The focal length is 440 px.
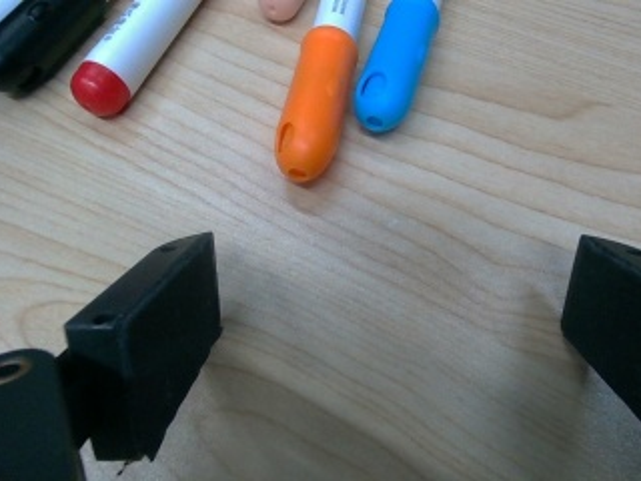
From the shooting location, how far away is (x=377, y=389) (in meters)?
0.096

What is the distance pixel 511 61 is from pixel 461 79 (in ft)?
0.063

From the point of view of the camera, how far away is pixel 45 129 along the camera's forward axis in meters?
0.137

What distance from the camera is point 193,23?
0.511 ft

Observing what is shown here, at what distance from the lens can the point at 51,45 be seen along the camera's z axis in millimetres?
139

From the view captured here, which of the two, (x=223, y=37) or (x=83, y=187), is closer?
(x=83, y=187)

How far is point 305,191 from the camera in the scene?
0.394ft

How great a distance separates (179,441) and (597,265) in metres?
0.091

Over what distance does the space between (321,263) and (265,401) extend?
0.115ft

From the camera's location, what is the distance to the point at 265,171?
0.407ft

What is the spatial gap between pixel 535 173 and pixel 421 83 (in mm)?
46

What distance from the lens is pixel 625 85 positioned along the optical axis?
5.16 inches

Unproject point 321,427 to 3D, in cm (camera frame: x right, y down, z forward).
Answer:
(0.0, 4.0, 9.3)

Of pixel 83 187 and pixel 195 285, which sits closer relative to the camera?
pixel 195 285

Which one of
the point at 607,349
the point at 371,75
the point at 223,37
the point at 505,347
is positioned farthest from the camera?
the point at 223,37

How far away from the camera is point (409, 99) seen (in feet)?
0.391

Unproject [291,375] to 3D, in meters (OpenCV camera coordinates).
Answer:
(-0.006, 0.030, 0.099)
